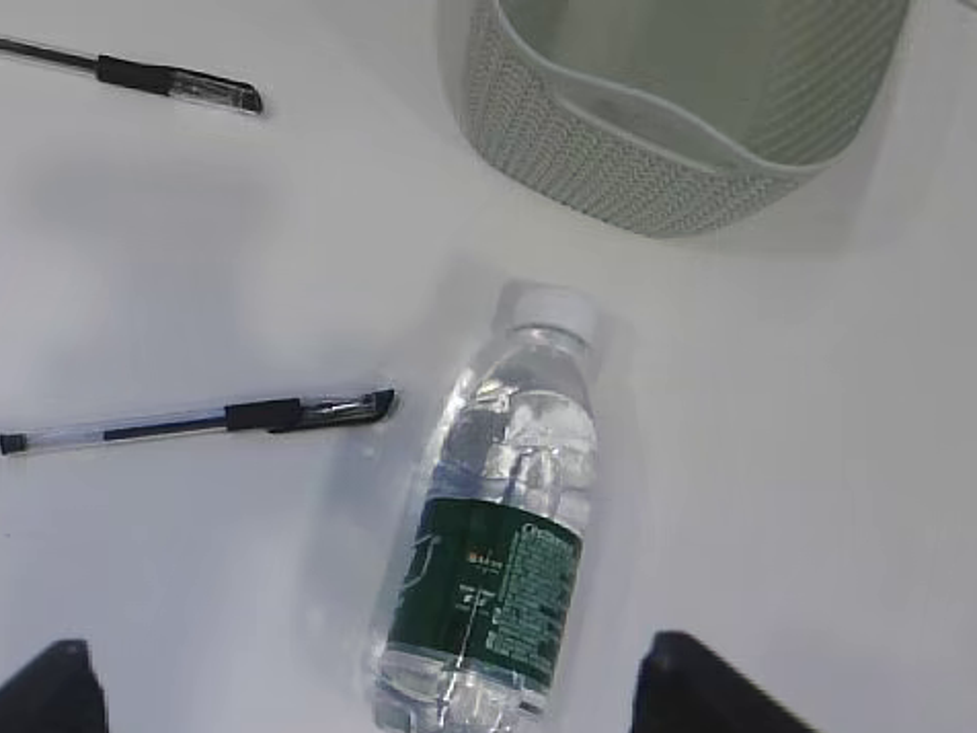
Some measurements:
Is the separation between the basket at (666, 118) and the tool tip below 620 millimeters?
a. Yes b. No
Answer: a
